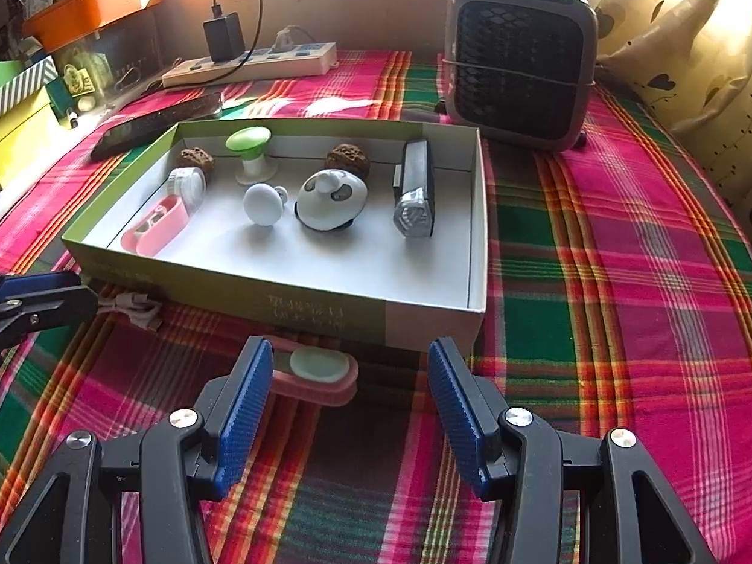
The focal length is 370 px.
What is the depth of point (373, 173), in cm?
25.2
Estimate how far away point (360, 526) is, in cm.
10.9
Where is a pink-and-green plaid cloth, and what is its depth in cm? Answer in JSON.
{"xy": [632, 308], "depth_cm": 15.7}
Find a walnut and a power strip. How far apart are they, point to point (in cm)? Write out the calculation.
Walnut: pixel (350, 158), depth ≈ 23.1 cm
Power strip: pixel (311, 57), depth ≈ 40.9 cm
Difference across the image ≈ 18.3 cm
Depth difference = 40.9 - 23.1 = 17.8 cm
Straight-line distance = √(difference across the image² + depth difference²) = √(18.3² + 17.8²) = 25.5 cm
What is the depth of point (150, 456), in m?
0.061
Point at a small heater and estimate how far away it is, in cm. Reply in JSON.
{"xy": [522, 41], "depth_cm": 21.0}
